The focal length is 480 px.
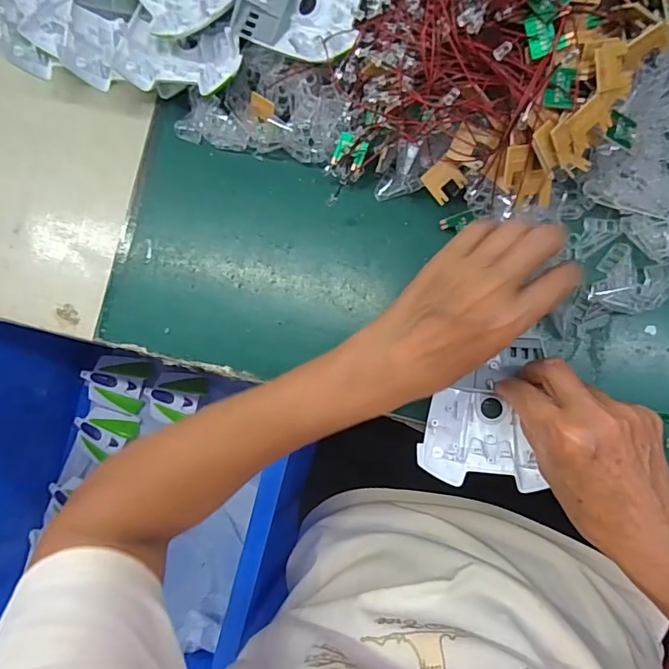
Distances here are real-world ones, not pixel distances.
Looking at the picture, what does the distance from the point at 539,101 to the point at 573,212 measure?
0.094m

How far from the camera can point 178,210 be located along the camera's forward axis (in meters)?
0.426

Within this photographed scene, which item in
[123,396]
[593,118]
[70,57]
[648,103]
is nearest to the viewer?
[593,118]

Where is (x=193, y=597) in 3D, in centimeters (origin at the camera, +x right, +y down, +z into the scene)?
(-22.6, 42.9, 77.4)

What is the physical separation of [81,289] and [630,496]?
1.456ft

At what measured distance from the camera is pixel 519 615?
0.339 meters

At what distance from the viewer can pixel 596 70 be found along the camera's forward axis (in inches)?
11.51

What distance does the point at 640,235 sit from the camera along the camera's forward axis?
13.12 inches

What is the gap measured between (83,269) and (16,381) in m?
0.447

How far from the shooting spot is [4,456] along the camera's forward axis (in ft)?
2.549

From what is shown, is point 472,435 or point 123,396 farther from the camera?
point 123,396

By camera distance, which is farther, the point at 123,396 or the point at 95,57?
the point at 123,396

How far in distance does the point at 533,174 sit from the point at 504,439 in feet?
0.610

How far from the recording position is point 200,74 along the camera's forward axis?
39.9 cm

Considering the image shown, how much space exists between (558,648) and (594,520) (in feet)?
0.443

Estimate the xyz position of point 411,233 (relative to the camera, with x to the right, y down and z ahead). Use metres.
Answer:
(0.063, -0.079, 0.379)

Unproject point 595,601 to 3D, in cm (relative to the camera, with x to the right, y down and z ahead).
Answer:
(21.6, 22.1, 37.3)

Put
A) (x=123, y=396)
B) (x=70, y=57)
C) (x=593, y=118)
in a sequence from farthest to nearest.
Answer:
(x=123, y=396) > (x=70, y=57) > (x=593, y=118)

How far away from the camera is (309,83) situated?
0.371 m

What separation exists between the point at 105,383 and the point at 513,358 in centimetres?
69.9

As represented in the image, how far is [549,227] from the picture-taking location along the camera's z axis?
0.258 m

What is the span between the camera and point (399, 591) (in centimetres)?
36.3

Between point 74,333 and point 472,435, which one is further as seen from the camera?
point 74,333
